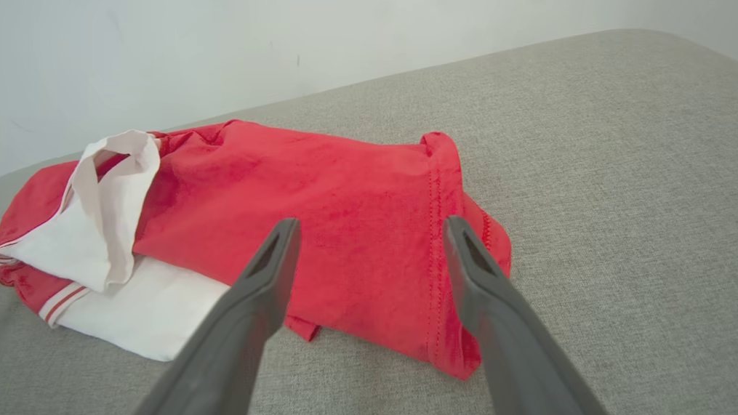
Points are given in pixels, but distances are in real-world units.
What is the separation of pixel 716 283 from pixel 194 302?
29.1 cm

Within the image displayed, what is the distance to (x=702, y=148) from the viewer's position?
0.227 meters

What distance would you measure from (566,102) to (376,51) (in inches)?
15.99

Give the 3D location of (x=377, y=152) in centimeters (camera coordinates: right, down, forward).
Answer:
(0.6, -3.3, 21.5)

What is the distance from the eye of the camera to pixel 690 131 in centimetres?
24.1

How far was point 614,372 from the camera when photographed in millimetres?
149

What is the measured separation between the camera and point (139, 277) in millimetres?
254

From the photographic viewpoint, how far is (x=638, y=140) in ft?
0.800

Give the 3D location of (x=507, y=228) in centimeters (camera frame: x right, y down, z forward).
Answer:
(8.5, 1.3, 21.3)

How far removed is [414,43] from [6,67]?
74.3 centimetres

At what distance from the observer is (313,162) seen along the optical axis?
222mm

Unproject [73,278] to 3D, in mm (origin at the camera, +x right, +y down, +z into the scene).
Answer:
(-201, 48, 242)

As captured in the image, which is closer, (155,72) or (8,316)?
(8,316)

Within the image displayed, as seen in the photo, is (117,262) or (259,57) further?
(259,57)

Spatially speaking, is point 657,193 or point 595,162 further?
point 595,162

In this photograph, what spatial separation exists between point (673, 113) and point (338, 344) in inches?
11.84

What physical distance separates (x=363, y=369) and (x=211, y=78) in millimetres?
645

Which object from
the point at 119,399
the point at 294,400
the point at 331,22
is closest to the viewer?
the point at 294,400

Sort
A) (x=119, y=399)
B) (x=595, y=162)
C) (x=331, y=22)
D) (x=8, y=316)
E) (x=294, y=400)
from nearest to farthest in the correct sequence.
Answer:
1. (x=294, y=400)
2. (x=119, y=399)
3. (x=595, y=162)
4. (x=8, y=316)
5. (x=331, y=22)

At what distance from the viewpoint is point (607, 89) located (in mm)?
306

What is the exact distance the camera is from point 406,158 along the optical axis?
208mm

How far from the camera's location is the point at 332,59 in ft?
2.091
